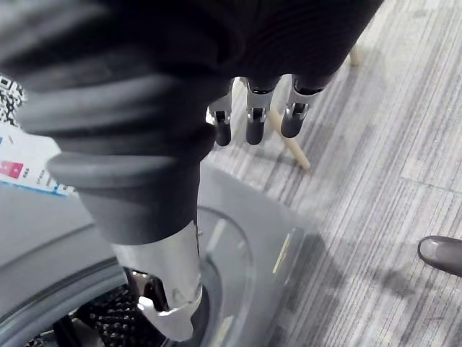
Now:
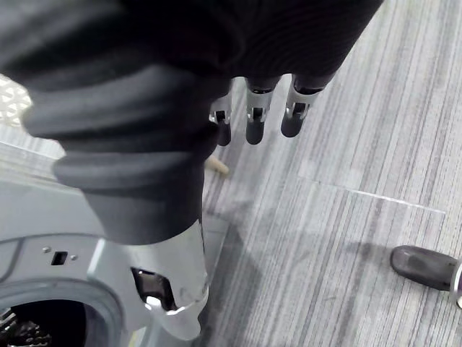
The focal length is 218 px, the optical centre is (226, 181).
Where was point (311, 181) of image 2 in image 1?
[418, 184]
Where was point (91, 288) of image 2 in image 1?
[207, 266]
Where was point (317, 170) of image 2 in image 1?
[428, 171]
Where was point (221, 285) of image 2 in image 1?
[297, 285]
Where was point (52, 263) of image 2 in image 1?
hidden
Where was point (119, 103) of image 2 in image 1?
on the gripper
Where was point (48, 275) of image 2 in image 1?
hidden
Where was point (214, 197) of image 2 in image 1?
[291, 193]
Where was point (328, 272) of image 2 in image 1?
[436, 289]
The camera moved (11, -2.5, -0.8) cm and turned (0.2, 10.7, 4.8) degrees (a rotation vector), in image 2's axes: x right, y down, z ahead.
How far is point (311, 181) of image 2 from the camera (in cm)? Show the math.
Match in image 1: (418, 184)
Lens distortion: small
With the camera's turn undone = (418, 184) rotated by (-0.2, -10.7, -4.8) degrees = (355, 172)
Parallax in x = 355 - 311 = 44 px
Pixels from centre = 355 - 226 = 129 px
Depth = (focal length × move right - pixels from centre × move ahead) / parallax = (218 × 11 - 129 × (-0.8)) / 44 = (2398 - (-103.2)) / 44 = 2501.2 / 44 = 56.8 cm
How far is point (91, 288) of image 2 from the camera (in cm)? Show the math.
Match in image 1: (207, 266)
Lens distortion: small
With the camera's turn undone = (207, 266) rotated by (-0.2, -10.7, -4.8) degrees = (172, 273)
Parallax in x = 172 - 91 = 81 px
Pixels from centre = 172 - 226 = -54 px
Depth = (focal length × move right - pixels from centre × move ahead) / parallax = (218 × 11 - (-54) × (-0.8)) / 81 = (2398 - 43.2) / 81 = 2354.8 / 81 = 29.1 cm
